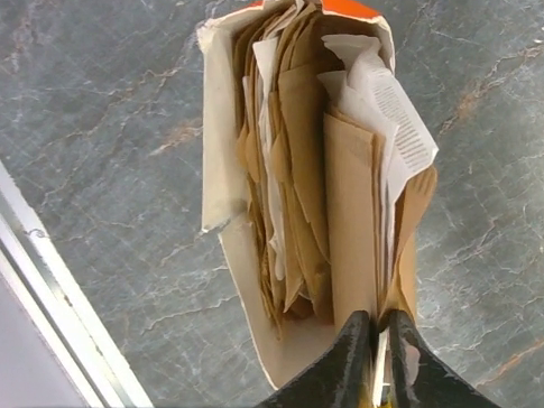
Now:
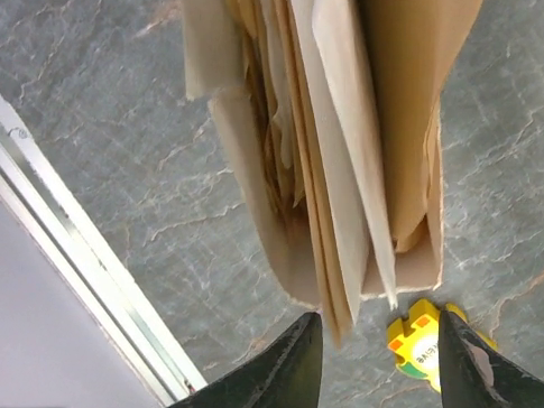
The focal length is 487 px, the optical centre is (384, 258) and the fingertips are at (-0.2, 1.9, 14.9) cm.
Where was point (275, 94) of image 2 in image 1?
[272, 224]
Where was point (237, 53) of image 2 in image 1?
[242, 192]
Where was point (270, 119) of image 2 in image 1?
[267, 242]
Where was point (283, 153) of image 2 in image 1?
[277, 268]
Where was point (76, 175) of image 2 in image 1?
[85, 270]
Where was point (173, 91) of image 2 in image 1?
[179, 199]
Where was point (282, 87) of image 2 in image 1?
[277, 219]
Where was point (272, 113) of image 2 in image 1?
[268, 238]
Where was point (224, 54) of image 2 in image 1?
[233, 193]
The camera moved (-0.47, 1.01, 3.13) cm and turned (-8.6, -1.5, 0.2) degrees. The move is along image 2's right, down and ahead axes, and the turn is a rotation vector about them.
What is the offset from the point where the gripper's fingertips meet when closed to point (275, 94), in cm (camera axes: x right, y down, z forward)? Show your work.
In image 1: (272, 224)
Lens distortion: small
Corrected for the turn = (272, 224) rotated by (8.6, 1.5, -0.2) degrees = (283, 150)
Shift in y = 150 − 94 = 56 px
Pixels from centre = 150 − 258 = -108 px
Depth = (focal length × move down − pixels from centre × move ahead) / shift = (487 × 1.01 − (-108) × 3.13) / 56 = (491.87 − (-338.04)) / 56 = 829.91 / 56 = 14.8 cm
Right of the camera = (x − centre x) × depth / focal length = (275 − 384) × 14.8 / 487 = -3.3 cm
Down from the camera = (y − centre y) × depth / focal length = (94 − 258) × 14.8 / 487 = -5.0 cm
From the fingertips = (right, down, depth) − fingertips = (-3.3, -5.0, 14.8) − (-0.2, 1.9, 14.9) = (-3.1, -6.9, -0.1) cm
Would closing now pinch that exact spot? no
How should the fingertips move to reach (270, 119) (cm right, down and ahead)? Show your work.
In image 1: (267, 242)
Lens distortion: small
Corrected for the turn = (267, 242) rotated by (8.6, 1.5, -0.2) degrees = (278, 169)
Shift in y = 169 − 119 = 50 px
Pixels from centre = 169 − 258 = -89 px
Depth = (focal length × move down − pixels from centre × move ahead) / shift = (487 × 1.01 − (-89) × 3.13) / 50 = (491.87 − (-278.57)) / 50 = 770.44 / 50 = 15.4 cm
Right of the camera = (x − centre x) × depth / focal length = (270 − 384) × 15.4 / 487 = -3.6 cm
Down from the camera = (y − centre y) × depth / focal length = (119 − 258) × 15.4 / 487 = -4.4 cm
From the fingertips = (right, down, depth) − fingertips = (-3.6, -4.4, 15.4) − (-0.2, 1.9, 14.9) = (-3.4, -6.3, 0.5) cm
Would closing now pinch that exact spot? no
